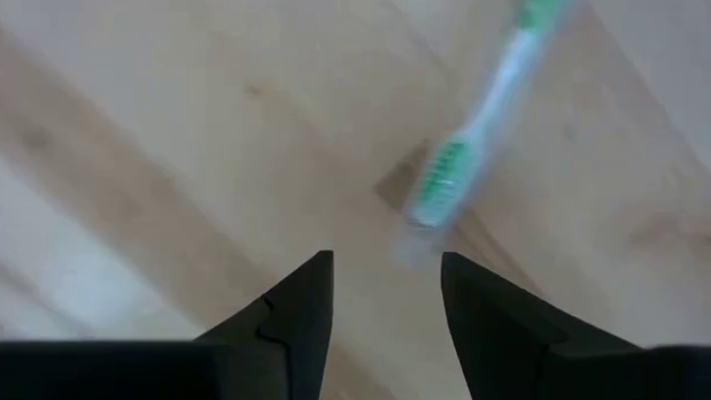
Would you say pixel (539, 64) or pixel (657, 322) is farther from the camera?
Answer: pixel (657, 322)
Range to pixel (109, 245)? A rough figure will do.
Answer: ~139 mm
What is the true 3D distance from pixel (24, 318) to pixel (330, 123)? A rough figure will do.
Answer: ~149 mm
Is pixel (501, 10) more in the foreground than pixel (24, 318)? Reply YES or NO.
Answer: YES
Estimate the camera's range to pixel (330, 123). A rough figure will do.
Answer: ~124 mm
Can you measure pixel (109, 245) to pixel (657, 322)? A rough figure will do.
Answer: ~210 mm
